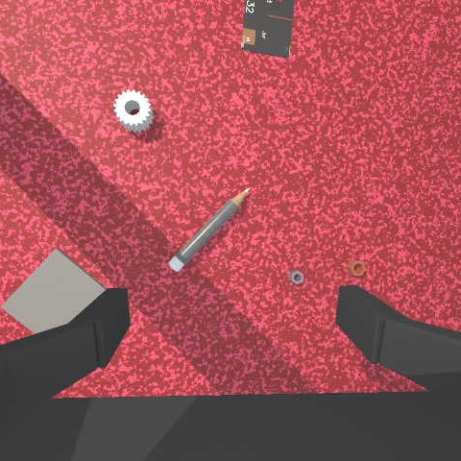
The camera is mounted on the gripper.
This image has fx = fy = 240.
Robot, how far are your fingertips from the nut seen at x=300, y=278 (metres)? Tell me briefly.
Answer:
0.167 m.
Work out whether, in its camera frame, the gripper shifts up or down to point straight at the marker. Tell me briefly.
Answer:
Up, in the camera frame.
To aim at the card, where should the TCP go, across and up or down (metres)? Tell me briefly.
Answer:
Approximately 0.051 m right and 0.224 m up.
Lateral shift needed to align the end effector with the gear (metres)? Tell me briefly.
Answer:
Maybe 0.091 m left.
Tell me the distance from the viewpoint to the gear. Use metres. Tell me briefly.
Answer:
I'd say 0.234 m.
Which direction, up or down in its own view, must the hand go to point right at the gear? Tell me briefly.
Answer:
Needs to go up.
